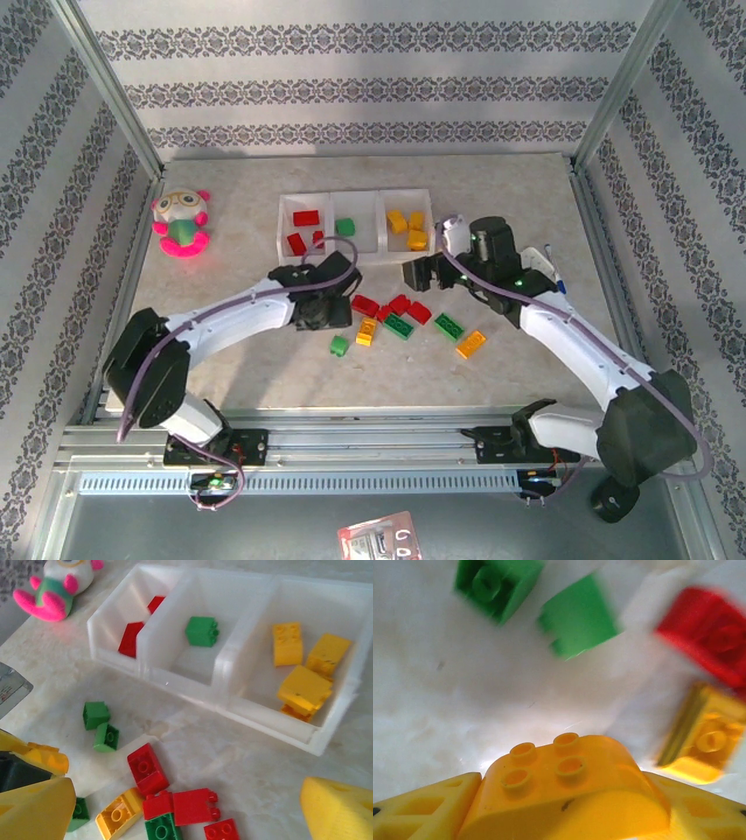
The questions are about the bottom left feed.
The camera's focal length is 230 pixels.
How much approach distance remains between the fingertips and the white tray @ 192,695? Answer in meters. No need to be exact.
Along where the gripper points, the separation between its tips and the white tray @ 192,695 is 0.20 meters.
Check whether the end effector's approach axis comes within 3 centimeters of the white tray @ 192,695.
Nope
